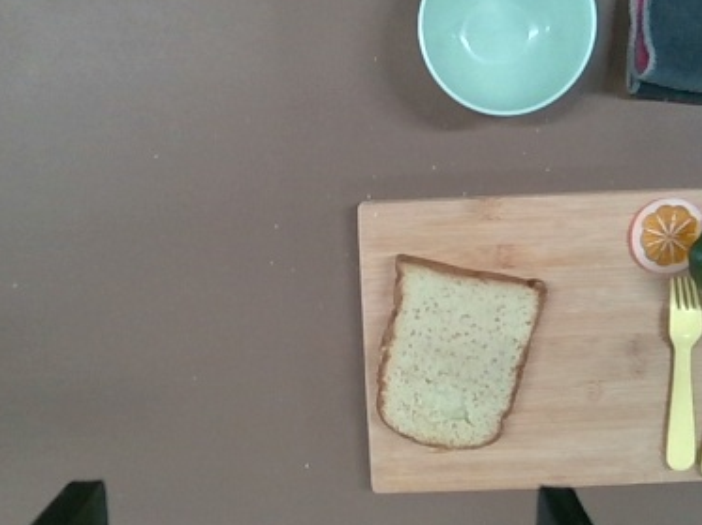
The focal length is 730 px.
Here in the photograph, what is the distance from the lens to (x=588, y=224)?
547mm

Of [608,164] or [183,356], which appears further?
[183,356]

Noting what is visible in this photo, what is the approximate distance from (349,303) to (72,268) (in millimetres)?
223

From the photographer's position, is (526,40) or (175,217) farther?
(175,217)

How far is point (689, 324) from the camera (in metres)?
0.55

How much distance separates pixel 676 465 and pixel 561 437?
9.5 cm

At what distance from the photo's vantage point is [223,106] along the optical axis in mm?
557

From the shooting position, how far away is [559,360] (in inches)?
22.49

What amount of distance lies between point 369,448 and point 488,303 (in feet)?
0.52

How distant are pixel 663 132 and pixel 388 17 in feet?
0.74

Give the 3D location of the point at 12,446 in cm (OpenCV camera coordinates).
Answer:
(-28.4, 15.5, 62.4)

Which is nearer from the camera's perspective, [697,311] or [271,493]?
[697,311]

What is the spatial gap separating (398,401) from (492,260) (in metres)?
0.13

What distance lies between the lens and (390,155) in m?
0.56

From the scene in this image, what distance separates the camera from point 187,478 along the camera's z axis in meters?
0.62

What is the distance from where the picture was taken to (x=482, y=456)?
593 mm

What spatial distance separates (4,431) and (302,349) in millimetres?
262

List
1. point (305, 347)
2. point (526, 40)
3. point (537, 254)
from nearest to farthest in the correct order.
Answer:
point (526, 40) < point (537, 254) < point (305, 347)

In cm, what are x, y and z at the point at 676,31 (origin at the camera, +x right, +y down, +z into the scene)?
(23.1, -16.4, 50.0)

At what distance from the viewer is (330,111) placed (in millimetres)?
553

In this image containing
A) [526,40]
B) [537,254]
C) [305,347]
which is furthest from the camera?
[305,347]

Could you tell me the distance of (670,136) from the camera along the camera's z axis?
54.2 centimetres

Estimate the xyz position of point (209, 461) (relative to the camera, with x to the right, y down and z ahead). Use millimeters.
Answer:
(-117, 166, 617)
